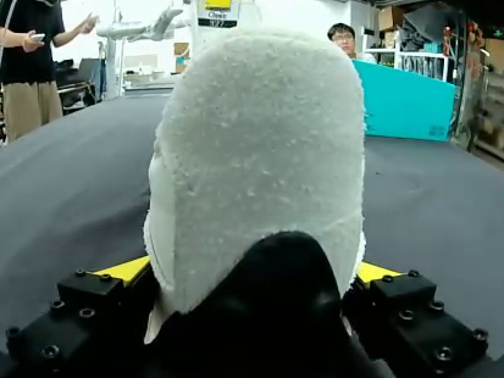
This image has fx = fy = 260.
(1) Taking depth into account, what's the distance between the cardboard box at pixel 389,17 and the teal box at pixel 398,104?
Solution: That's roughly 468.7 centimeters.
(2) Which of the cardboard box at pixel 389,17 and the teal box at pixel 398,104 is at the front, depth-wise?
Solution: Going with the teal box.
